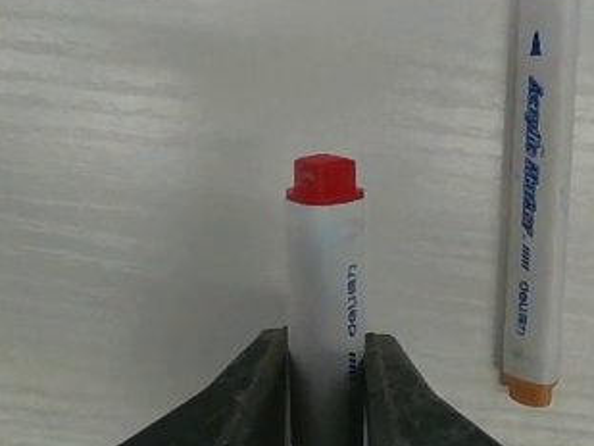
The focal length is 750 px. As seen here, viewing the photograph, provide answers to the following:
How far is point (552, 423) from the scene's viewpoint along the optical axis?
6.80 inches

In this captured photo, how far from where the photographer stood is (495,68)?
6.26 inches

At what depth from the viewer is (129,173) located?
0.160 meters

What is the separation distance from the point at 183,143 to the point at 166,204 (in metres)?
0.013

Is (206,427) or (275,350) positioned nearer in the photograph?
(206,427)

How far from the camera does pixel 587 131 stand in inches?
6.38

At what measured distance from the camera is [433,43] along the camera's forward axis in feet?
0.517

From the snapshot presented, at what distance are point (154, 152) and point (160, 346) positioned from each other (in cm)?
4.2

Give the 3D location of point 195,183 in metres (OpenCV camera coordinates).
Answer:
(-0.021, -0.008, 0.160)

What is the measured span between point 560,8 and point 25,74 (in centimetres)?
10.9

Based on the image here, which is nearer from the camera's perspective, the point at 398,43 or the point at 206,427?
the point at 206,427

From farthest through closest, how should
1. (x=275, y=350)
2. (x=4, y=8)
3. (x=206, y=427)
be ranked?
(x=4, y=8), (x=275, y=350), (x=206, y=427)

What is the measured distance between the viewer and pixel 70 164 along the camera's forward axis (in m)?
0.159

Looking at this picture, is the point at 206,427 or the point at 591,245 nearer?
the point at 206,427

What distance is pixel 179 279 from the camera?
0.536 ft

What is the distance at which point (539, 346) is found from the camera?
0.161 metres

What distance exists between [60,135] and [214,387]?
0.239ft

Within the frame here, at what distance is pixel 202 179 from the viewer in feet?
0.526

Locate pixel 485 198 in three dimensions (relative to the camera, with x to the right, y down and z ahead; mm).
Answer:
(41, -5, 163)

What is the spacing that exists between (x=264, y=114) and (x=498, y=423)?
0.089 m

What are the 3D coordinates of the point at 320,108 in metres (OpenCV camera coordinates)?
(0.005, -0.024, 0.159)

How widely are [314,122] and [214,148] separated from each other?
0.071 ft

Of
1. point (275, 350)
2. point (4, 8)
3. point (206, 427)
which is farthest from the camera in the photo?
point (4, 8)
